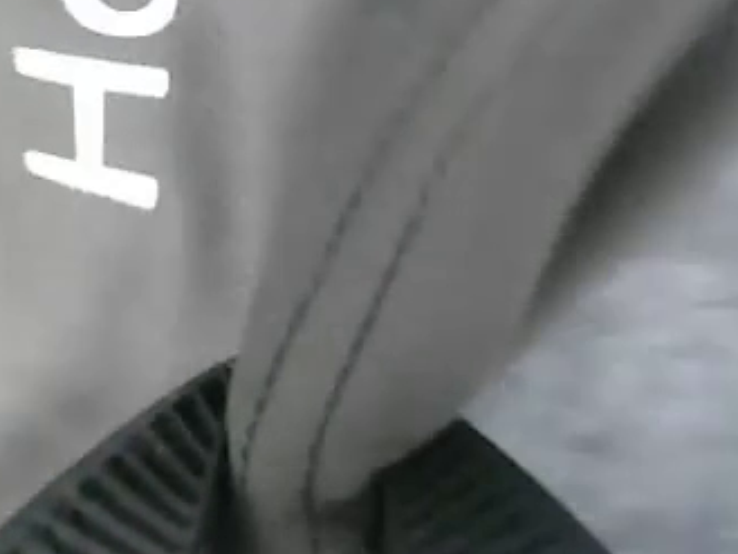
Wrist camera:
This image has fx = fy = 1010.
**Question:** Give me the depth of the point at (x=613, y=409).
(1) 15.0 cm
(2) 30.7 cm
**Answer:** (1) 15.0 cm

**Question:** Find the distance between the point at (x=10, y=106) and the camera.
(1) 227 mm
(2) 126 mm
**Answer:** (2) 126 mm

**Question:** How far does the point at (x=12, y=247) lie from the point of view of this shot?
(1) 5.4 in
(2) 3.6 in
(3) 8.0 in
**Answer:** (1) 5.4 in

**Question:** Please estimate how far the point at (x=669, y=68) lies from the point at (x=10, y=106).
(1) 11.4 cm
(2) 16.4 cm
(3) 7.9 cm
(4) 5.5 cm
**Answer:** (3) 7.9 cm

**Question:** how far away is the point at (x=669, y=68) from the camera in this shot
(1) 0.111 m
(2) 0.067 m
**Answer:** (1) 0.111 m

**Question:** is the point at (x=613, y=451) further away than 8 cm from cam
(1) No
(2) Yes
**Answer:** (2) Yes

